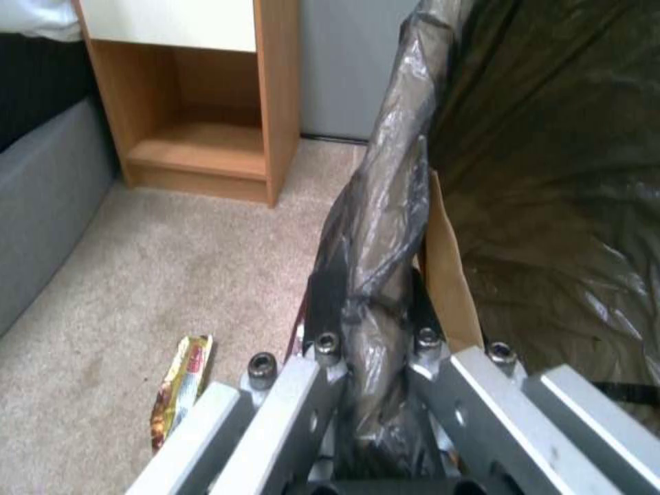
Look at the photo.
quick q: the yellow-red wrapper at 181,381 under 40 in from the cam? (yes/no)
Yes.
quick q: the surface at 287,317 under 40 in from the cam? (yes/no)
Yes.
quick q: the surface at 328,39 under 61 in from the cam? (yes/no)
Yes.
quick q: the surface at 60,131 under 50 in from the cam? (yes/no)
Yes.
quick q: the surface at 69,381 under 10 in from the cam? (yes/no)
No.
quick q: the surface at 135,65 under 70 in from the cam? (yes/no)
Yes.
